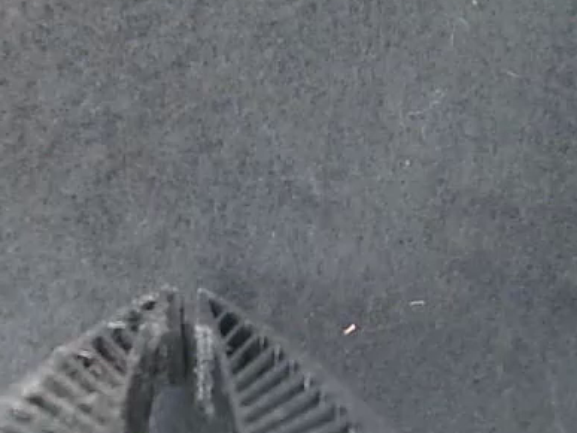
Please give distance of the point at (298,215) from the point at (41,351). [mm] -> Straight line: 57mm.
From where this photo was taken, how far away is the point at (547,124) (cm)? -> I'd estimate 14.8cm.
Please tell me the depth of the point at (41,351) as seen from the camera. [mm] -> It's 128mm away.
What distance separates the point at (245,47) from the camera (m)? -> That's 0.137m.
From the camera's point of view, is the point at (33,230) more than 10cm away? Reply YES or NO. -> YES
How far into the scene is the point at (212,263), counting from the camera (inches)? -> Looks like 5.3in.
